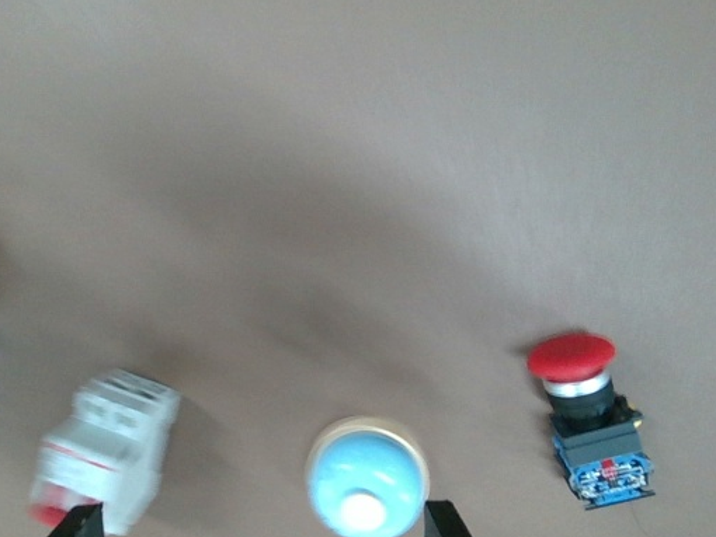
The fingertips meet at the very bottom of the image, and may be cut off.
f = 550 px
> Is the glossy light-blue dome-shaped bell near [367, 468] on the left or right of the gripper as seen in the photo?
Right
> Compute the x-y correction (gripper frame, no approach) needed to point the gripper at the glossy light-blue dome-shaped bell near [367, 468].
1.8 inches right, then 1.2 inches down
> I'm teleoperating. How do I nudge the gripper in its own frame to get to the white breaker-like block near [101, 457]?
3.3 inches left, then 0.9 inches down, then 3.9 inches forward
